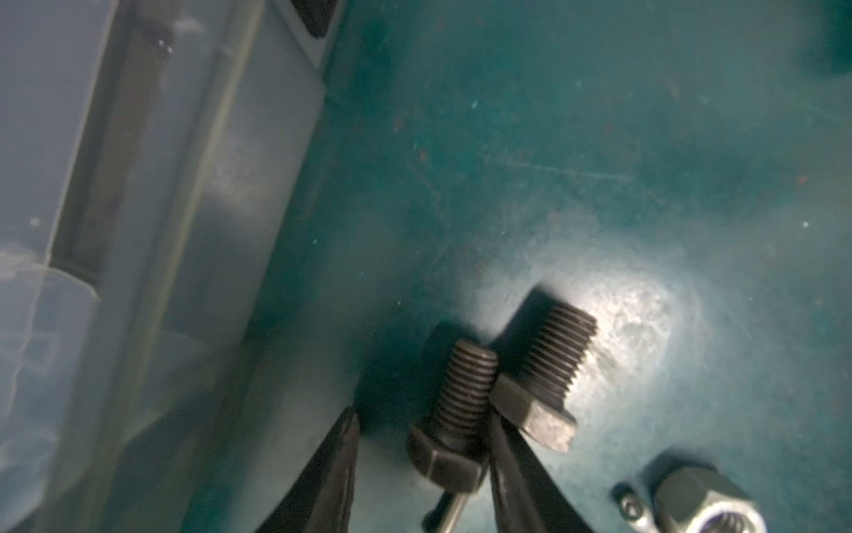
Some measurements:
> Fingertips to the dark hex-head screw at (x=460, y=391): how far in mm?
Roughly 22 mm
